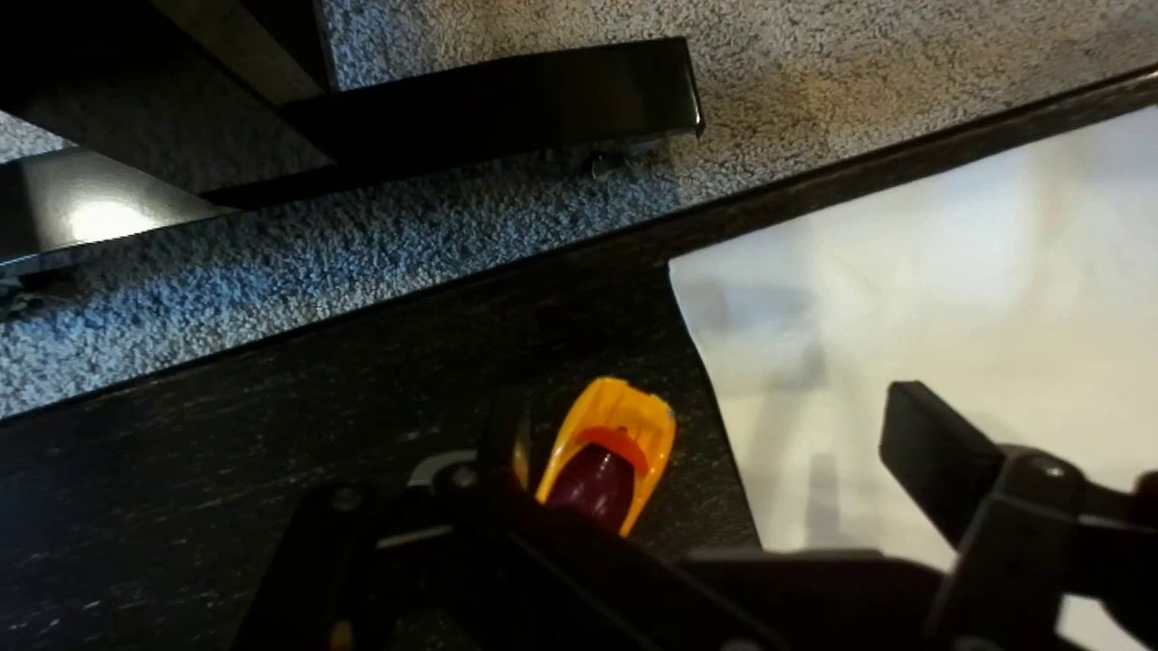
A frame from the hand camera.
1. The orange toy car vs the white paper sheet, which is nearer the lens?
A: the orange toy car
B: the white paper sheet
A: the orange toy car
